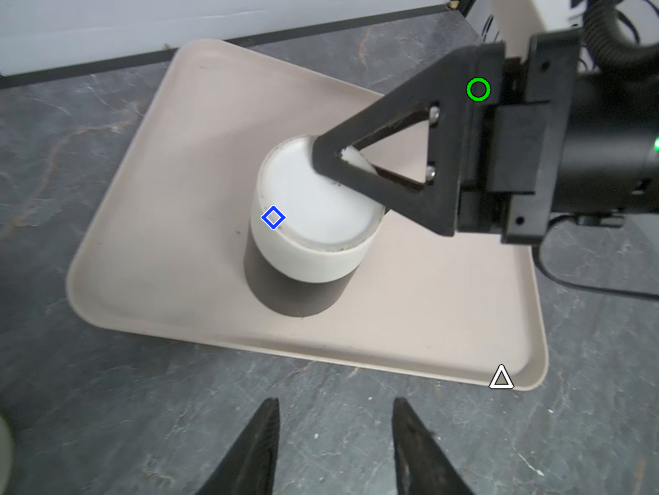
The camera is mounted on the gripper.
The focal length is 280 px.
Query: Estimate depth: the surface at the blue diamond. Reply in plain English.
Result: The image puts the surface at the blue diamond at a depth of 0.139 meters.
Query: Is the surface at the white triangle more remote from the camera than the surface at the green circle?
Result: Yes
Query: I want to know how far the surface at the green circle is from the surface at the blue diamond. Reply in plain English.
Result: The distance from the surface at the green circle to the surface at the blue diamond is 0.099 meters.
